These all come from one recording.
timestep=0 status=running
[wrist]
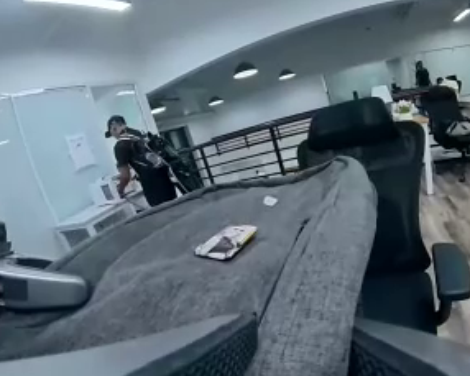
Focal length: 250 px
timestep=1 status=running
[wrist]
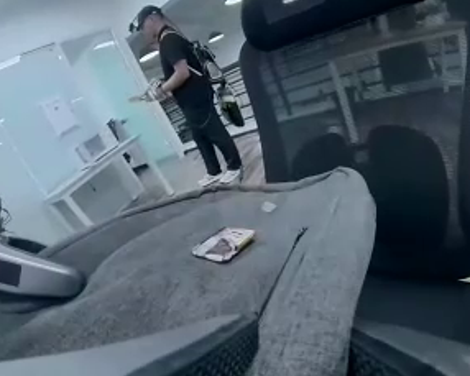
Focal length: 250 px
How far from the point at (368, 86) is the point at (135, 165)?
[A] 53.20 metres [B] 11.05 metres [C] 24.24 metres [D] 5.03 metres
[D]
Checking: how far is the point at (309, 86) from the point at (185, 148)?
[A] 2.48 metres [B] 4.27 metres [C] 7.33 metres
[B]
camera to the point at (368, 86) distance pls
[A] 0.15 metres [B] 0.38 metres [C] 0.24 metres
[B]
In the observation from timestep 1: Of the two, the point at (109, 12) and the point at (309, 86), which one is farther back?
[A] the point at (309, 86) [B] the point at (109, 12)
[B]
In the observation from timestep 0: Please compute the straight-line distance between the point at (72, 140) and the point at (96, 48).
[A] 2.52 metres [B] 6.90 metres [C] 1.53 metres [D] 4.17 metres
[C]
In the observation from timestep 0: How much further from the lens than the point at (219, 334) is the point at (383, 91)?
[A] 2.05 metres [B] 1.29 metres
[A]
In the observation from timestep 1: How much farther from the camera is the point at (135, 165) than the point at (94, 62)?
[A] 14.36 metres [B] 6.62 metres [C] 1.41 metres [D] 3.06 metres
[C]
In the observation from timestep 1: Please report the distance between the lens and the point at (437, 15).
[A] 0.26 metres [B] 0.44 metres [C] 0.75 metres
[A]
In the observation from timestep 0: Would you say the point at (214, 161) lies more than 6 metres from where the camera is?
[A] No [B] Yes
[A]
